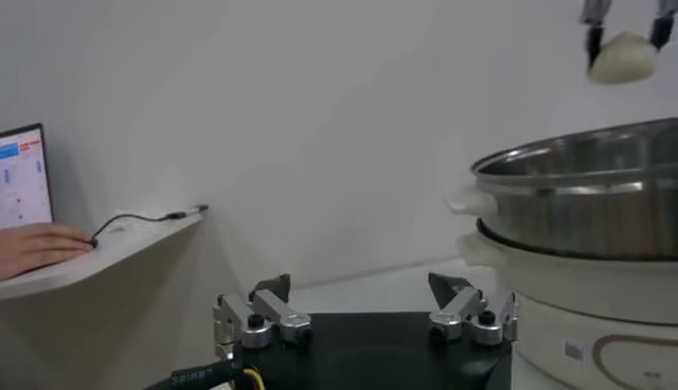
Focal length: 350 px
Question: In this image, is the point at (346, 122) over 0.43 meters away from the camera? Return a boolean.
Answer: true

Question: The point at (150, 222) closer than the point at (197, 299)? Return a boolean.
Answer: true

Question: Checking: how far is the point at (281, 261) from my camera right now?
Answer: 0.770 meters

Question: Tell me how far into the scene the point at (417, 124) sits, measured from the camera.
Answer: 0.683 meters

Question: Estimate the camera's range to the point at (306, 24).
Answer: 0.668 meters

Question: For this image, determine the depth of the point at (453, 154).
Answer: 0.687 meters

